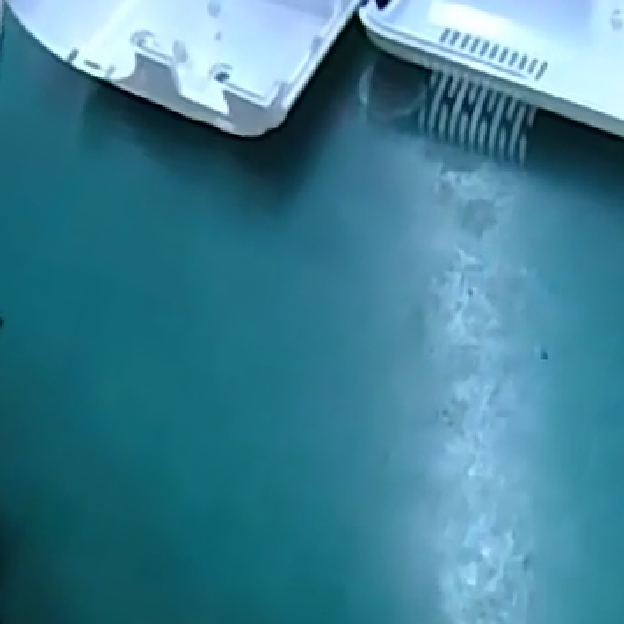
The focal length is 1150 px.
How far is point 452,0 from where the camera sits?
0.925 feet

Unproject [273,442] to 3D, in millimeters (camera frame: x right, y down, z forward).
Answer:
(-8, 28, 245)

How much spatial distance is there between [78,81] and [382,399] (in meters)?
0.100

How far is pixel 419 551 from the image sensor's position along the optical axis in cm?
22.7

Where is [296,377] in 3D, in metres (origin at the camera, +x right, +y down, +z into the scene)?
(-0.003, 0.014, 0.249)

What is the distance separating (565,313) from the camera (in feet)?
0.786

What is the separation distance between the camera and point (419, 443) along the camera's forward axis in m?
0.237

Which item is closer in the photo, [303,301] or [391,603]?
[391,603]

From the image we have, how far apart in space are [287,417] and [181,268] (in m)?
0.044

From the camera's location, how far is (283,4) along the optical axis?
0.268m

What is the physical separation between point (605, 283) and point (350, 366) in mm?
58

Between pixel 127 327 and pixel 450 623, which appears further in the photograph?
pixel 127 327

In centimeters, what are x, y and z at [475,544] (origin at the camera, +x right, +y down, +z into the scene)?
(3.2, 4.6, 22.5)

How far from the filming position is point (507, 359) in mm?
238

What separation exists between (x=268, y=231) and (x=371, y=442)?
0.186 feet

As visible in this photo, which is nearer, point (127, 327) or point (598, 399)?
point (598, 399)

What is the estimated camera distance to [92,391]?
253 mm

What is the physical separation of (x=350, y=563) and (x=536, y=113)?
4.19 inches

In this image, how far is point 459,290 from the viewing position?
245 millimetres

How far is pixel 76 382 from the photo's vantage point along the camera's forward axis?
25.4cm

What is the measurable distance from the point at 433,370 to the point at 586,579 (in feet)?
0.174
